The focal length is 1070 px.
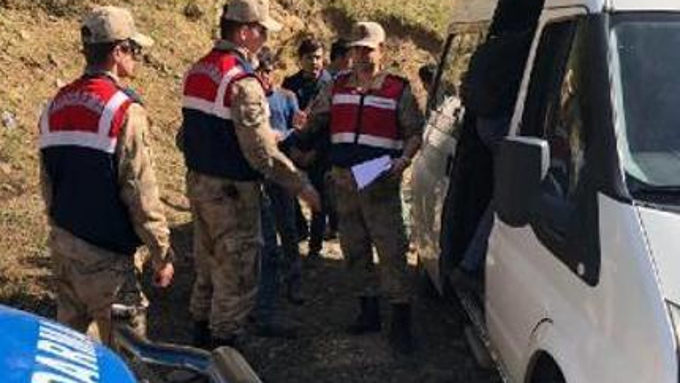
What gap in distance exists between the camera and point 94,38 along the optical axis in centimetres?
431

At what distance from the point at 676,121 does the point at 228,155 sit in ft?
8.37

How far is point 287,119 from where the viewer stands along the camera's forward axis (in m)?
7.29

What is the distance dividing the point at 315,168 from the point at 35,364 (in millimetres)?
5310

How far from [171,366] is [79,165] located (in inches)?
71.0

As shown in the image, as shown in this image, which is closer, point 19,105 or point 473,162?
point 473,162

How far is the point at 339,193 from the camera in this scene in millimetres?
6060

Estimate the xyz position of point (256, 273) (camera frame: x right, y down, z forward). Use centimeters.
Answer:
(-44, 43, 566)

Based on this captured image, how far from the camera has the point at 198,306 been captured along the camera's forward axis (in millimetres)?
5919

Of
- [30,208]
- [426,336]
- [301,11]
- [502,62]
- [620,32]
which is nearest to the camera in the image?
[620,32]

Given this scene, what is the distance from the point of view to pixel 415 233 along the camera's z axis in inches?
267

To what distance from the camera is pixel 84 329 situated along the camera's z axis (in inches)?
186

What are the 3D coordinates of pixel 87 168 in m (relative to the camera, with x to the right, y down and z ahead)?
(-1.04, -0.09, 4.36)

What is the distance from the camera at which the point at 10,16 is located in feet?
32.3

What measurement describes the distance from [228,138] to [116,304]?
4.22ft

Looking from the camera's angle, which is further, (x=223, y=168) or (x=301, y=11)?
(x=301, y=11)

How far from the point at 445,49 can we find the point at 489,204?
2.18m

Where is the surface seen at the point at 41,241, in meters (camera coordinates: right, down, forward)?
(-1.99, 0.33, 7.06)

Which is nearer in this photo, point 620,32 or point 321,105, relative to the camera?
point 620,32

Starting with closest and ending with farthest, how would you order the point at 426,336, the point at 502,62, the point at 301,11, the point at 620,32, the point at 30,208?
the point at 620,32, the point at 502,62, the point at 426,336, the point at 30,208, the point at 301,11

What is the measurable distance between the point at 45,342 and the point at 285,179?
315 centimetres

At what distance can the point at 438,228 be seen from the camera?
566 centimetres

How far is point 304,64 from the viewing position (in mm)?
8141
